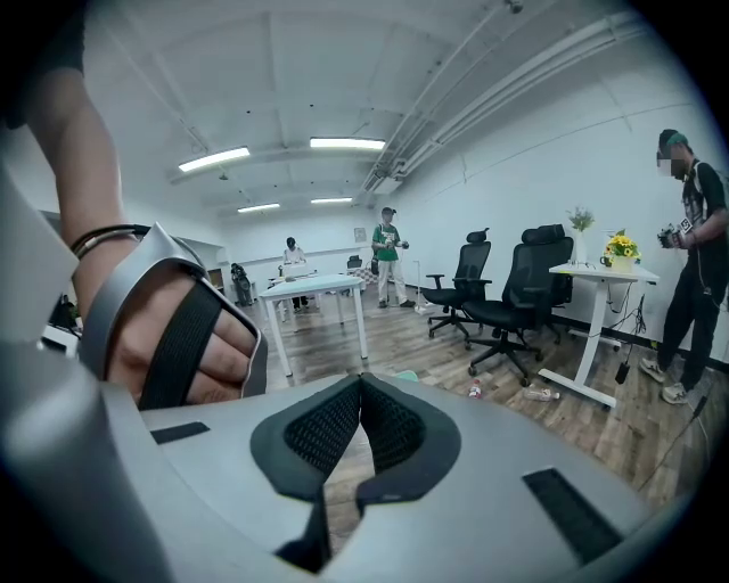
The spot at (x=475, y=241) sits one hundred seventy-seven centimetres from the camera.
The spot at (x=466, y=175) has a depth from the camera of two hundred thirty-three centimetres.
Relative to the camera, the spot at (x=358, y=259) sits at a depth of four hundred ninety-two centimetres.
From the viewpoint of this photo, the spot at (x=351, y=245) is six hundred eighteen centimetres away.
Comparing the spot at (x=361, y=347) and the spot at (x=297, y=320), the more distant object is the spot at (x=297, y=320).
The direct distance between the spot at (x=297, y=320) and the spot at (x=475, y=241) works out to two hundred ninety-three centimetres.
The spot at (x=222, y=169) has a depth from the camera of two hundred forty-seven centimetres.
